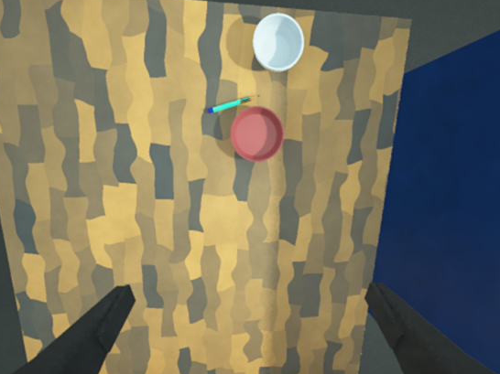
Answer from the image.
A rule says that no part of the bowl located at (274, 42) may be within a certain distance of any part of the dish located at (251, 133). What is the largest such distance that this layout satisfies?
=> ~6 cm
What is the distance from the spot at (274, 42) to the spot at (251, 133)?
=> ~15 cm
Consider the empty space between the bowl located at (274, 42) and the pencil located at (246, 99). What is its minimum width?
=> ~4 cm
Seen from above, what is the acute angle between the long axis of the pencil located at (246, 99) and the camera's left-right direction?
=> ~17°
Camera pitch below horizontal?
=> ~80°
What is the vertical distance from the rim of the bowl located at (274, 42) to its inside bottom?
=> ~3 cm
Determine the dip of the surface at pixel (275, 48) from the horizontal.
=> ~0°
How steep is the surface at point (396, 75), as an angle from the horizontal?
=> ~0°
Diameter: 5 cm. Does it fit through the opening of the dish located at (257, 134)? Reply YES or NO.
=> YES
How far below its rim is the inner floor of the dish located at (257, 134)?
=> ~2 cm
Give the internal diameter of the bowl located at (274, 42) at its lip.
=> ~7 cm
